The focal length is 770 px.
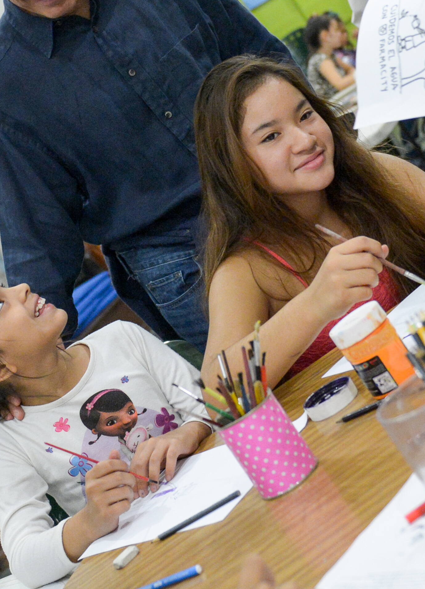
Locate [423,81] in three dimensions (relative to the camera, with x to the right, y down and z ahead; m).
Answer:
(0.26, -0.26, 0.93)

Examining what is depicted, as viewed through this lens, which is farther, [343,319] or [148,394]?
[148,394]

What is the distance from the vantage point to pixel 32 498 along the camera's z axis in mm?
1463

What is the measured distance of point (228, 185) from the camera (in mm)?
1551

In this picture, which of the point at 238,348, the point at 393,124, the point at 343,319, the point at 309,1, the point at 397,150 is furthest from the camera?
the point at 309,1

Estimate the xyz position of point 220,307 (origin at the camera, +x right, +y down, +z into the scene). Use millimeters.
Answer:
(14, 24, 1425)

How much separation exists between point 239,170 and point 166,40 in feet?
1.66

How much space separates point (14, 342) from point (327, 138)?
76 centimetres

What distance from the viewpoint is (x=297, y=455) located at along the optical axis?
89cm

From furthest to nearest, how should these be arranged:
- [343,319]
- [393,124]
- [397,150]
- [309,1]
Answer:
[309,1] > [397,150] > [393,124] > [343,319]

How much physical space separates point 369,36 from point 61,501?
1.11 m

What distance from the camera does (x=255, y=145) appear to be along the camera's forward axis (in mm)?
1521

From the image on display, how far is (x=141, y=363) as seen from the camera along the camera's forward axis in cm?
171

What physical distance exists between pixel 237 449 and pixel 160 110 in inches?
43.6

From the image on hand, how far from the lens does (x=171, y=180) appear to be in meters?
1.82

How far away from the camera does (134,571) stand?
0.95 m

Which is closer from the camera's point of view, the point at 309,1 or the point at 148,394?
the point at 148,394

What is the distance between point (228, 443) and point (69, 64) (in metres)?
1.18

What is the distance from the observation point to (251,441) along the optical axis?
0.87 meters

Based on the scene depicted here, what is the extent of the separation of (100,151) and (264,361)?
95cm

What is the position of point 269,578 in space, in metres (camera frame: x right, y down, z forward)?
(0.04, 0.22, 0.61)

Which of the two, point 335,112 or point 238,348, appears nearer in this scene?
point 238,348

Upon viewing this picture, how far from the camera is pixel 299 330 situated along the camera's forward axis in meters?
1.22
